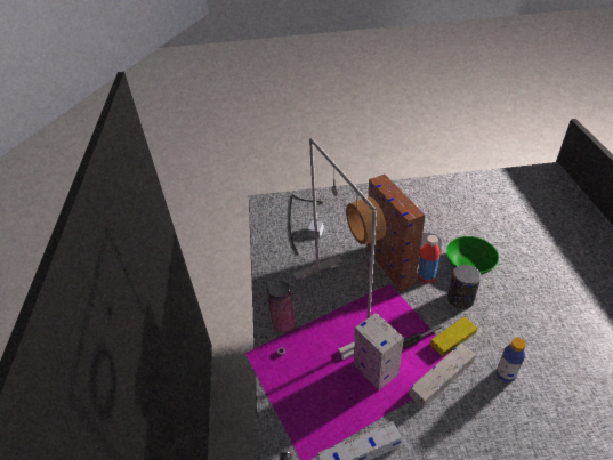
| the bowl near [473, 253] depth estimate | 1.50 meters. |
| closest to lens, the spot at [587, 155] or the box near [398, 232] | The box near [398, 232]. |
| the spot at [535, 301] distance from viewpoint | 1.36 meters. |
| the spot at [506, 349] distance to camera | 1.14 meters. |
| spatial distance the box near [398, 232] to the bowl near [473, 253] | 0.35 meters. |
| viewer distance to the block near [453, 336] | 1.27 meters. |
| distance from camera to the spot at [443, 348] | 1.24 meters. |
